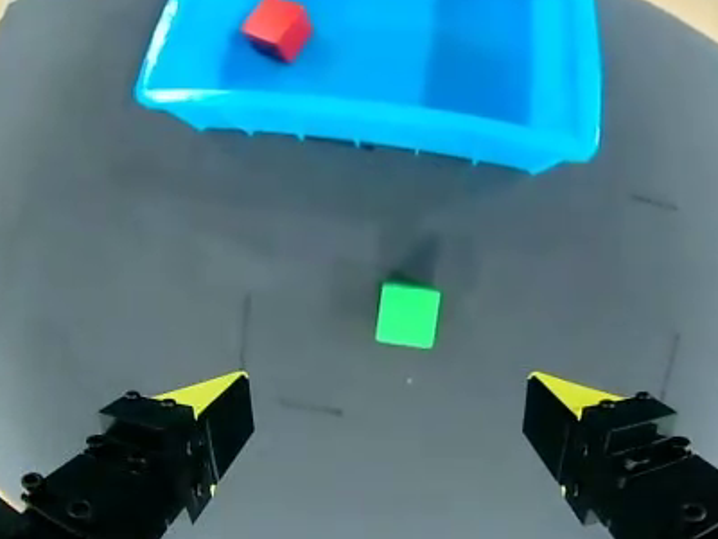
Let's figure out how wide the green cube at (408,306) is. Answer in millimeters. 29
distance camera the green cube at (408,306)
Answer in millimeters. 190
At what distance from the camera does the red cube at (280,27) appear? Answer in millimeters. 184
